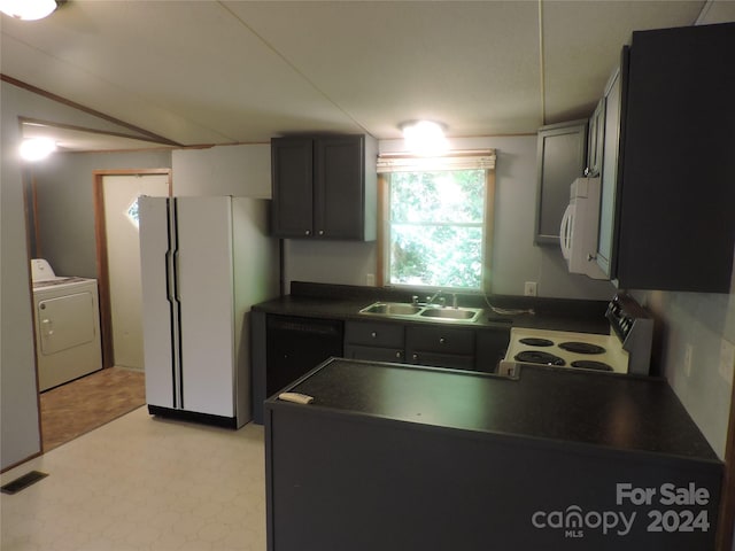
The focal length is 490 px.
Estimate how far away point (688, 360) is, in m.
1.621
